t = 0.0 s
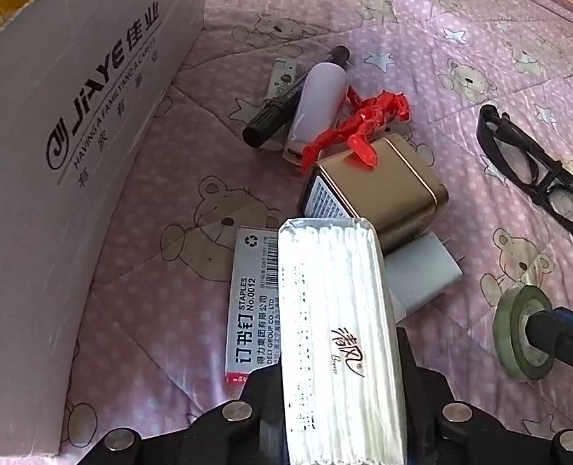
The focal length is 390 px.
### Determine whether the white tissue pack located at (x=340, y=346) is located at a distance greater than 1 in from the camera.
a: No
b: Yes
b

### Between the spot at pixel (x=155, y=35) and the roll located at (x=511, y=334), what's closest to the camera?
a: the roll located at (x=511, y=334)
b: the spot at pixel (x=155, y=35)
a

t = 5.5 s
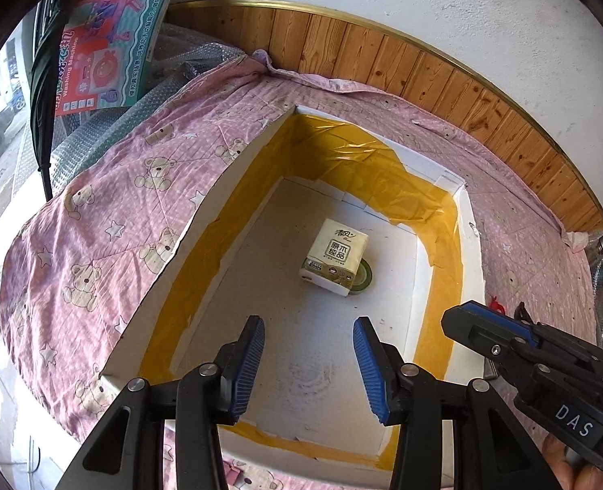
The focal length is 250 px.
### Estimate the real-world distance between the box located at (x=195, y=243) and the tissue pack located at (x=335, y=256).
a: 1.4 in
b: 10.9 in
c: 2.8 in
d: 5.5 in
d

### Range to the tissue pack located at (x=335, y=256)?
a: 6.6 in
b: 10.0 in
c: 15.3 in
b

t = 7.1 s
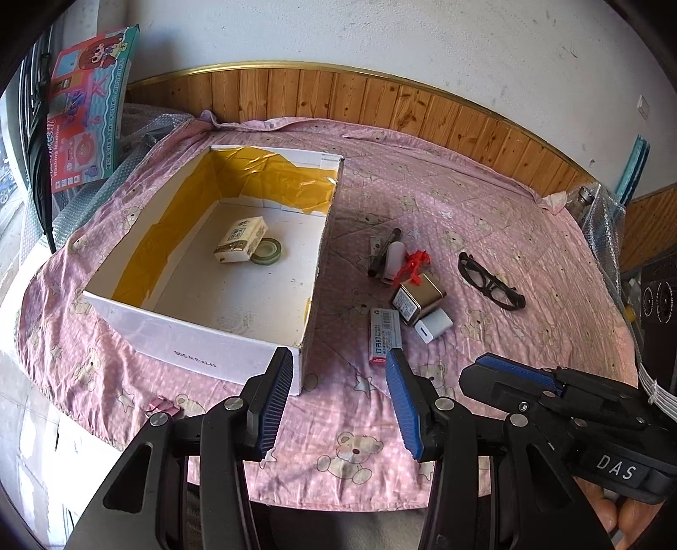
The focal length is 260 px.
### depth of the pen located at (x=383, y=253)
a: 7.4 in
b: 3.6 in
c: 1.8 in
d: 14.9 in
d

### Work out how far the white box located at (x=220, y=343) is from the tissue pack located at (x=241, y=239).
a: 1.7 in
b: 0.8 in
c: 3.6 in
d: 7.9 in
d

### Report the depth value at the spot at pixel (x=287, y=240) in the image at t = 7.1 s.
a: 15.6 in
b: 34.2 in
a

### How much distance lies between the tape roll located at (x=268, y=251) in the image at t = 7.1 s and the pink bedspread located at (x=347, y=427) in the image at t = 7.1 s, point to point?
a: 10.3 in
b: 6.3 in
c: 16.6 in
a

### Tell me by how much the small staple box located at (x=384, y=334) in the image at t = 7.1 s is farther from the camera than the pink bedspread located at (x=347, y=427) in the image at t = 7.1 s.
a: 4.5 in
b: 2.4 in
b

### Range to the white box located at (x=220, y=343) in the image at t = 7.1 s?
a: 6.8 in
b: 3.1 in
a

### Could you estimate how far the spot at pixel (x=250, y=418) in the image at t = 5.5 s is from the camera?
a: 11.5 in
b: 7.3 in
b

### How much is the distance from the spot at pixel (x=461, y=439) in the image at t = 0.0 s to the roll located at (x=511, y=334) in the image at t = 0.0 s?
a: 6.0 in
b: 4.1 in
b

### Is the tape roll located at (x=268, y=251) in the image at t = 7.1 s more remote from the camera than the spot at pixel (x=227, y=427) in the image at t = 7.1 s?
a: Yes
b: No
a

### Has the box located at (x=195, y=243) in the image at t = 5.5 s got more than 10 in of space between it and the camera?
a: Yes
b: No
b

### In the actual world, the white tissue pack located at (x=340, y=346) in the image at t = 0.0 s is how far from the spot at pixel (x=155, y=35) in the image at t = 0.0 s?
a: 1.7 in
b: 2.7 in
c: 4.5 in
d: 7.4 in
d

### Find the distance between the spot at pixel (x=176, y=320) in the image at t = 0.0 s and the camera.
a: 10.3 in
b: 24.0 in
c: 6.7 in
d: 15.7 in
c

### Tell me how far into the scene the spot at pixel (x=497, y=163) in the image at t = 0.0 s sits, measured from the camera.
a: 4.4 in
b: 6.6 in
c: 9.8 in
c

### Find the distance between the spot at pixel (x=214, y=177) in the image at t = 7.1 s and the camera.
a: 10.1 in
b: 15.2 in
b

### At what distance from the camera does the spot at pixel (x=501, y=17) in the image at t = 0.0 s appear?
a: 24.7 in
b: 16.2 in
b

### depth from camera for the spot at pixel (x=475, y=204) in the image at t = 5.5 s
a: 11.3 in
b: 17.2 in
b

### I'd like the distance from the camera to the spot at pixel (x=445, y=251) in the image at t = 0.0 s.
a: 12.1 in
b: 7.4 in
b

